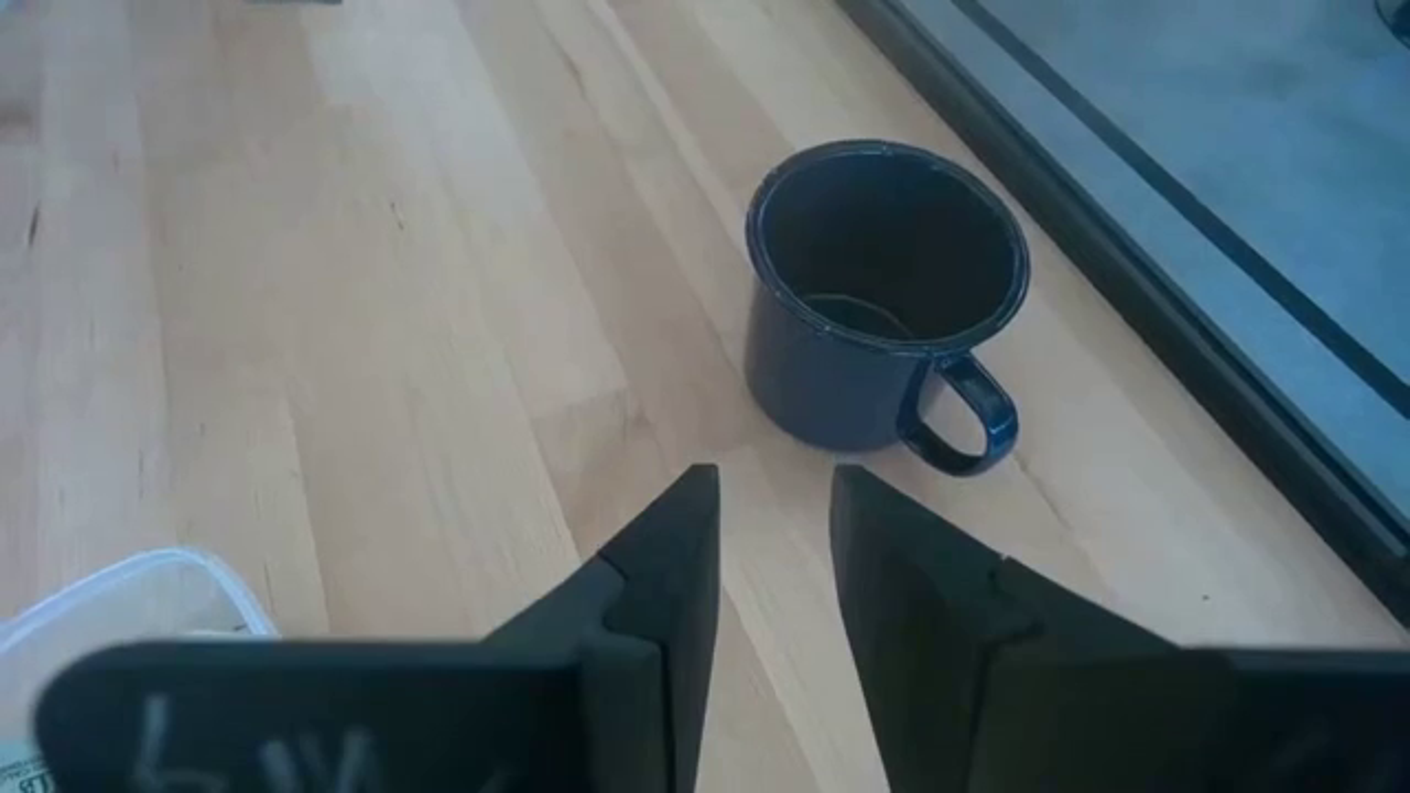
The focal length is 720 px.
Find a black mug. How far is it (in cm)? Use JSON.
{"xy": [884, 287], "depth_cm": 32.9}
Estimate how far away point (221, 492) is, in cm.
28.5
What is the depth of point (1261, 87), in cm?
120.6
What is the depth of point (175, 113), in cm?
39.4
